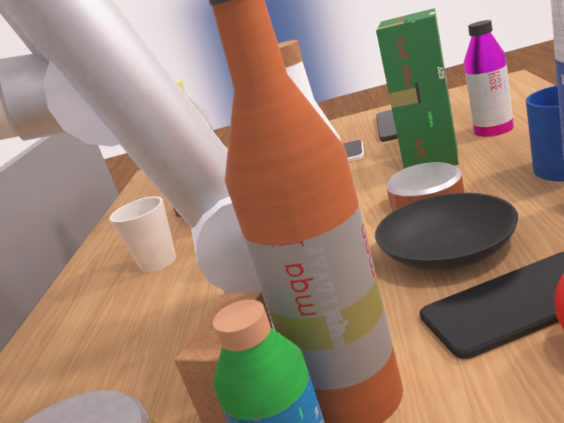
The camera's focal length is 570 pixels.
Operator: Determine whether the bottle @ [487, 82] or the can @ [423, 182] is closer to the camera.
Robot: can
Operator: The surface at [200, 374] is how far from the camera in millimetres?
Robot: 361
Operator: how far the cup @ [145, 233] from the surface at [300, 346]
I need it in millimetres.
Robot: 362
Operator: From this vantage point, how far off is the bowl @ [447, 230] in millimetres?
Robot: 592
Operator: For this photo, is the surface at [488, 356] or the surface at [543, 71] closer to the camera?
Robot: surface at [488, 356]
